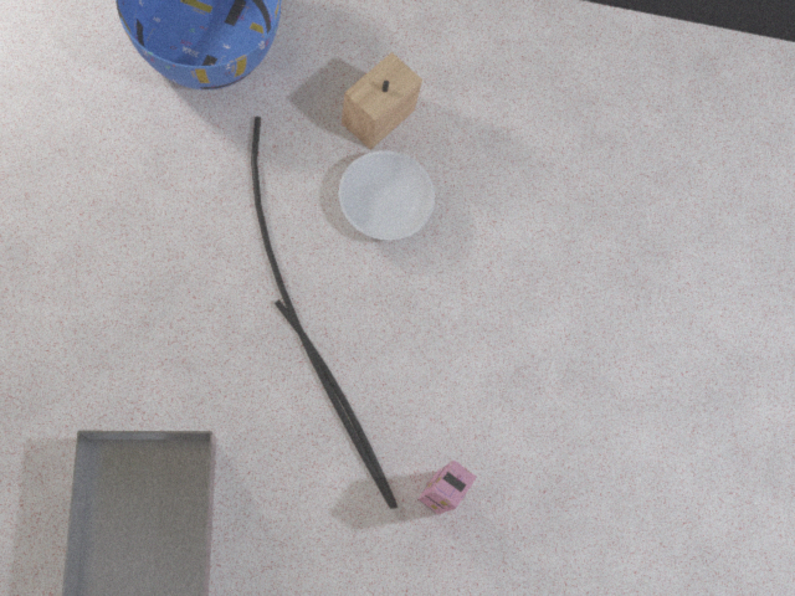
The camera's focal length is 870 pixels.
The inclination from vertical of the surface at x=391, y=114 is 1°.
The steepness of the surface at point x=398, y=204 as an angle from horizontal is 0°.
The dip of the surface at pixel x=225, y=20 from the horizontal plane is 0°.
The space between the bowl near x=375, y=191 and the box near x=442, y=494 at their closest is 9 in.
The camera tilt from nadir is 18°.
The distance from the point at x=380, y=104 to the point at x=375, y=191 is 3 in.
